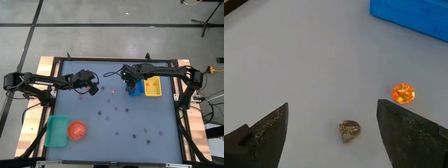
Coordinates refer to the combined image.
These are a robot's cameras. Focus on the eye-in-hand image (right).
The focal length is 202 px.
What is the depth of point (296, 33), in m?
0.28
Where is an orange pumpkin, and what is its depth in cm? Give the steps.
Position in the image: (404, 93)
Edges: (391, 93), (414, 93)
Size in pixels = 414 − 391 = 23 px
True size ≈ 2.4 cm
Depth = focal length × true size / size in pixels = 202 × 2.4 / 23 = 21.1 cm
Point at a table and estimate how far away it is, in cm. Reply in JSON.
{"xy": [233, 66], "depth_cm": 24.6}
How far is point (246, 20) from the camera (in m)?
0.29
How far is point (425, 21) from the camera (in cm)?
26.5
